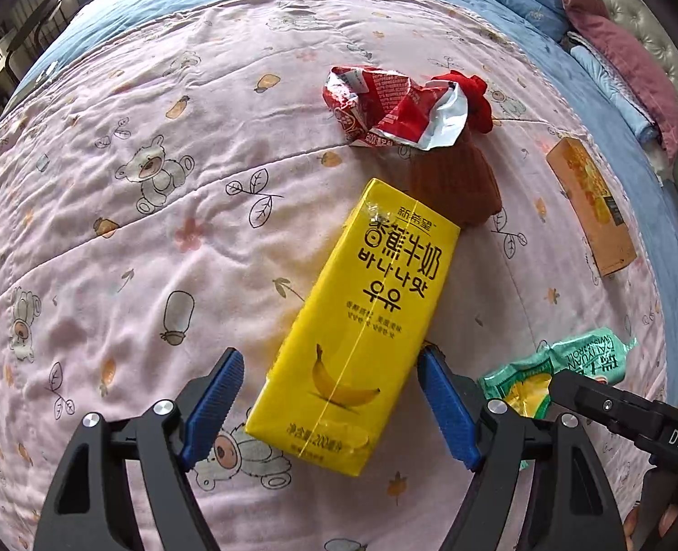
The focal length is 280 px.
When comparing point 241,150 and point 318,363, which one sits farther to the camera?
point 241,150

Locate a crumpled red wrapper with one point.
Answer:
(388, 111)

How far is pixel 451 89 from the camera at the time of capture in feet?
0.398

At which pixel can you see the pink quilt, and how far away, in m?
(148,257), 0.130 m

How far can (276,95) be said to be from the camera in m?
0.170

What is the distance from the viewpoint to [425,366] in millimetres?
108

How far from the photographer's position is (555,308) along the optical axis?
0.157 meters

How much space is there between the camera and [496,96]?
209mm

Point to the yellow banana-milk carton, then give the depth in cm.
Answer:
(356,324), 10.2 cm

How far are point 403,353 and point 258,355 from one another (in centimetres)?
6.9

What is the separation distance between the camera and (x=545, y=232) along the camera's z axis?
0.171m

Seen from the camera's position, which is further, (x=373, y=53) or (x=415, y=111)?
(x=373, y=53)

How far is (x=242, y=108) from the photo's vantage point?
16.3cm

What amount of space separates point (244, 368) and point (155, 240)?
0.288 ft

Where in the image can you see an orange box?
(591, 206)

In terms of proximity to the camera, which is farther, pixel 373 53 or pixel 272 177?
pixel 373 53

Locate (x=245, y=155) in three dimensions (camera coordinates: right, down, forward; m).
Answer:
(-0.057, -0.074, 0.154)

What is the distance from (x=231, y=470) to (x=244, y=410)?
0.117 feet

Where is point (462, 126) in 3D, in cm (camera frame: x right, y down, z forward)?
(5.9, -7.0, 10.9)

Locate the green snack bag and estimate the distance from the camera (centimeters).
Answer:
(556, 365), 12.4 centimeters

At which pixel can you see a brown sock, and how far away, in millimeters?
(457, 190), 135 millimeters

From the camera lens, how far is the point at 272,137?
16.0 cm

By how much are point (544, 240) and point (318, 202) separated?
169 mm
